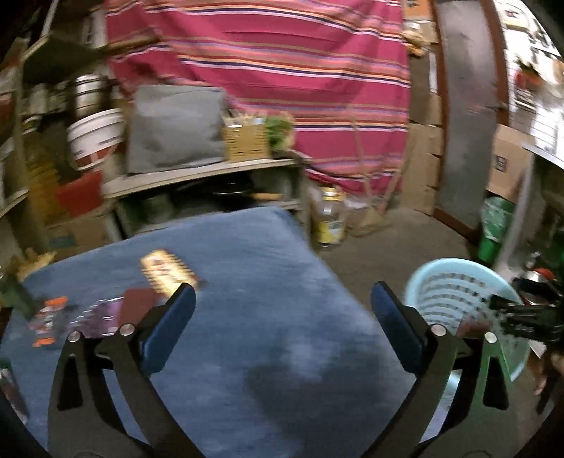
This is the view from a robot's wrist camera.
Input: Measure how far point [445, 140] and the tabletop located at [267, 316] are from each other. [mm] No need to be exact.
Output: 1644
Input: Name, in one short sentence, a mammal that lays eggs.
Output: The platypus is a mammal that lays eggs.
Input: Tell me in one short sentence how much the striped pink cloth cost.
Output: I can't tell what the cloth cost, because a photo doesn't show its price.
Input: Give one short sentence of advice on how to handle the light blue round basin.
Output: Hold it by the rim with a steady grip and keep it level so that nothing inside spills out.
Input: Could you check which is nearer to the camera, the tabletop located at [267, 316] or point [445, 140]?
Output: tabletop located at [267, 316]
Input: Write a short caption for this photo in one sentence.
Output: Black gripper fingers reach over a blue-covered table in a cluttered room with a striped pink cloth hanging behind.
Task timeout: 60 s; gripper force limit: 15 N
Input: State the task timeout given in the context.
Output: 60 s
